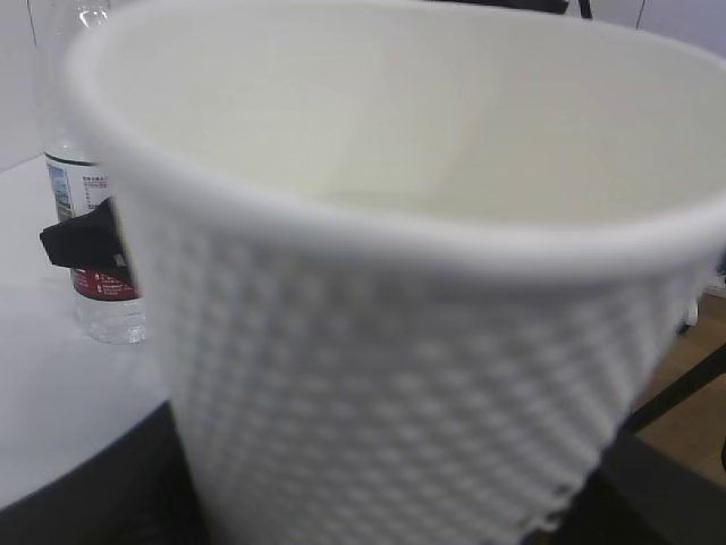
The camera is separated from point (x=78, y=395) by 31.9 centimeters.
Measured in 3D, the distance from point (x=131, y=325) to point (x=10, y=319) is 8.6 centimeters.
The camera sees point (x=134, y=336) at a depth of 35.7 centimeters.
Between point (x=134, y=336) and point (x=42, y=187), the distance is 26.4 centimeters.
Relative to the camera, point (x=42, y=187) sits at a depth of 53.4 centimeters.
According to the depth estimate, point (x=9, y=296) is 38.9 centimeters from the camera.
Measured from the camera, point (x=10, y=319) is 37.0 centimeters away.
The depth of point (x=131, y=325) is 35.5 centimeters.
